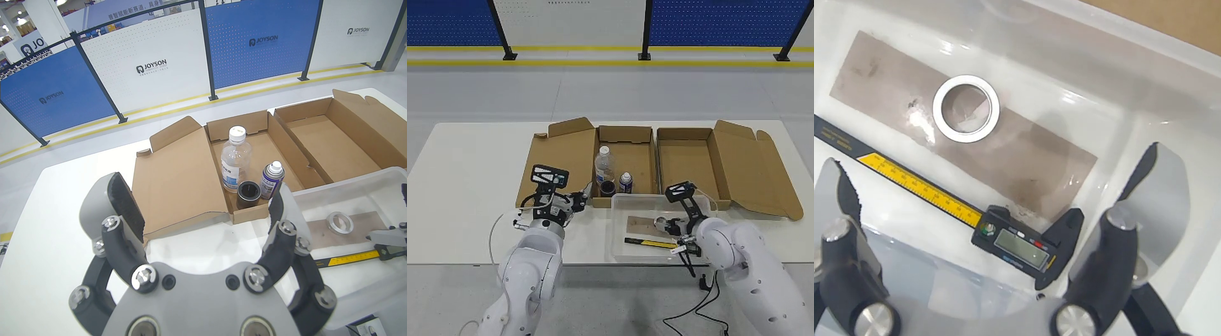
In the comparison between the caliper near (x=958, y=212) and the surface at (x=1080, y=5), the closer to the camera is the surface at (x=1080, y=5).
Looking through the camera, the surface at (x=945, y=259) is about 220 millimetres away.
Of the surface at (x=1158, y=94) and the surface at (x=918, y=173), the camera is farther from the surface at (x=918, y=173).
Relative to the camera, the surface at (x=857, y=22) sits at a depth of 186 millimetres.
